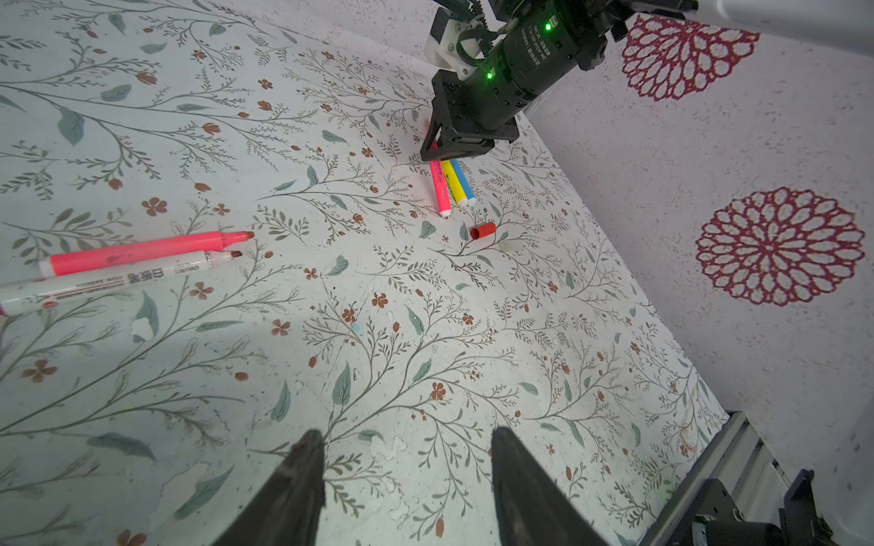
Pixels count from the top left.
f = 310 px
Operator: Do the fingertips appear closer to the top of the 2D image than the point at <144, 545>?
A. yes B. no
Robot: A
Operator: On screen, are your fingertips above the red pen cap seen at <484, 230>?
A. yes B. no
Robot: B
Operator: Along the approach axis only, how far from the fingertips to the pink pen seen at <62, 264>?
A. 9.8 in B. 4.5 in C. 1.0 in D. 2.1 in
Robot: B
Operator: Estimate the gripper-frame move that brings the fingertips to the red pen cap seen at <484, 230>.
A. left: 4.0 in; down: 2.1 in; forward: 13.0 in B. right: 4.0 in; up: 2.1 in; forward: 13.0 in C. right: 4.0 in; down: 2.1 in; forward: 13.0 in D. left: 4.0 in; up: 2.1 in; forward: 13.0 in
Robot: C
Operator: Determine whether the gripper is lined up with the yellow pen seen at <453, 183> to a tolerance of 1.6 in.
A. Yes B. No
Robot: B
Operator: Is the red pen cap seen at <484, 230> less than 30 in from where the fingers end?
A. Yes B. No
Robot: A
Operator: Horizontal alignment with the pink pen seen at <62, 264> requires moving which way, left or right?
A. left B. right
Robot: A
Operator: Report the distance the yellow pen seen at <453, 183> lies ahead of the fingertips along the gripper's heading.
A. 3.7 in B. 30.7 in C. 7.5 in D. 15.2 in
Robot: D
